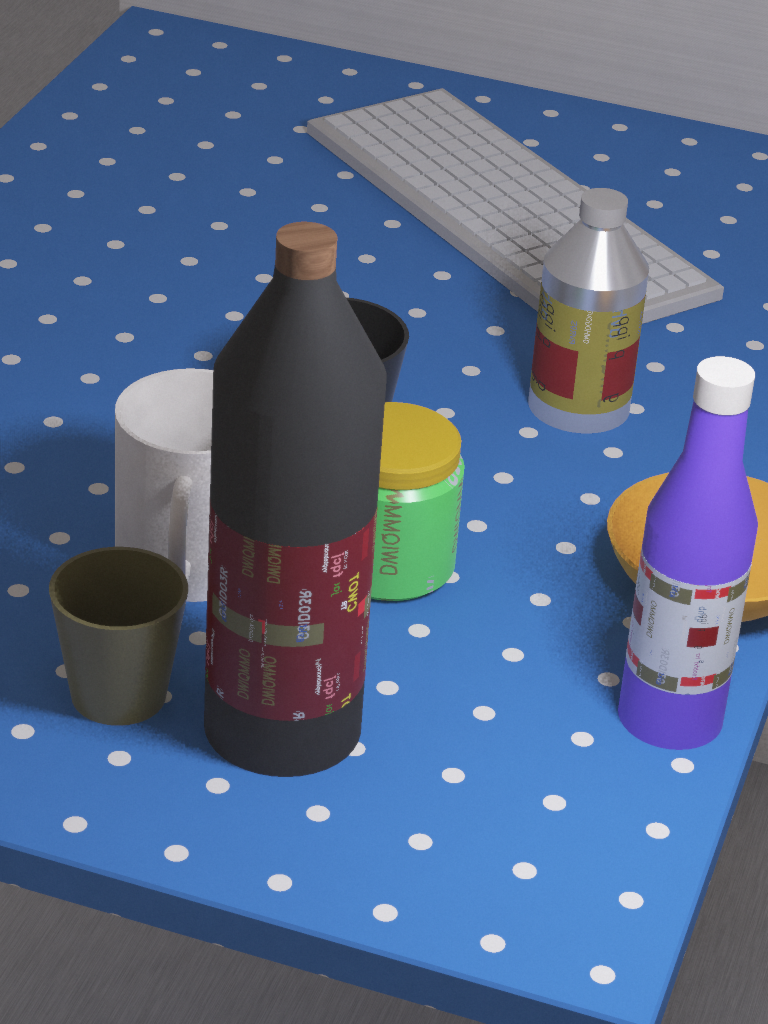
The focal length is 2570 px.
(1) how much further is the keyboard located at (488, 194) than the spot at pixel (709, 786) from the cam
No need to be exact. Say it as you would aloud.
Solution: Fifty-one centimetres
(2) How far is the bottle located at (292, 519) located from the keyboard located at (488, 194)? No need to be exact. Say it as you would aloud.
Solution: Sixty-eight centimetres
(3) nearer the camera? the spot at pixel (558, 225) or the cup located at (118, 657)
Solution: The cup located at (118, 657)
(4) Could you work out the distance between the spot at pixel (514, 260) and the cup located at (118, 657)? No need to be exact. Say it as you would aloud.
Solution: Fifty-eight centimetres
